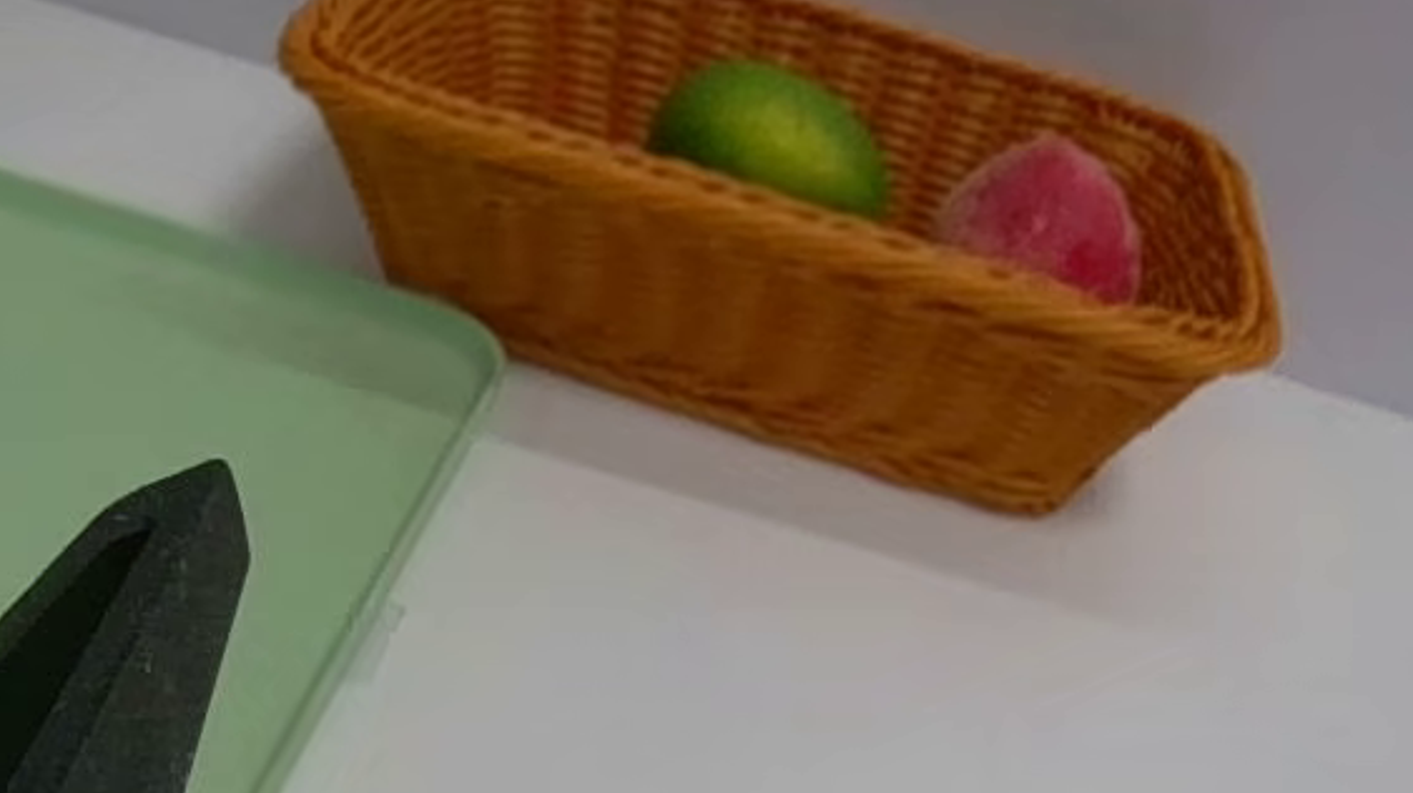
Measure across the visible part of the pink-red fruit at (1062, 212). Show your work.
Real size ~ 5.9 cm
Edges: (970, 178), (1144, 243)
Size in pixels = sqrt((1144 - 970)**2 + (243 - 178)**2) = 186 px
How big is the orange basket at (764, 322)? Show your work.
Real size ~ 27.4 cm
Edges: (280, 60), (1260, 368)
Size in pixels = sqrt((1260 - 280)**2 + (368 - 60)**2) = 1027 px
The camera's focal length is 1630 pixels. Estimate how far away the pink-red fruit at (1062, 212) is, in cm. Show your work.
Distance from the camera = focal length * real size / size in pixels = 1630 * 5.9 / 186 = 51.7 cm
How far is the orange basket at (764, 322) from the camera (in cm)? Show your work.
Distance from the camera = focal length * real size / size in pixels = 1630 * 27.4 / 1027 = 43.5 cm
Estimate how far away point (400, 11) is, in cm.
51.6
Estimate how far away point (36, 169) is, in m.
0.529
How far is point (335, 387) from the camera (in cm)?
46.6
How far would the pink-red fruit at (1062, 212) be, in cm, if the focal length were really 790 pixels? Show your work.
Distance from the camera = focal length * real size / size in pixels = 790 * 5.9 / 186 = 25.1 cm
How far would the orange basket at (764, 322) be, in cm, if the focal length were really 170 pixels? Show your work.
Distance from the camera = focal length * real size / size in pixels = 170 * 27.4 / 1027 = 4.5 cm
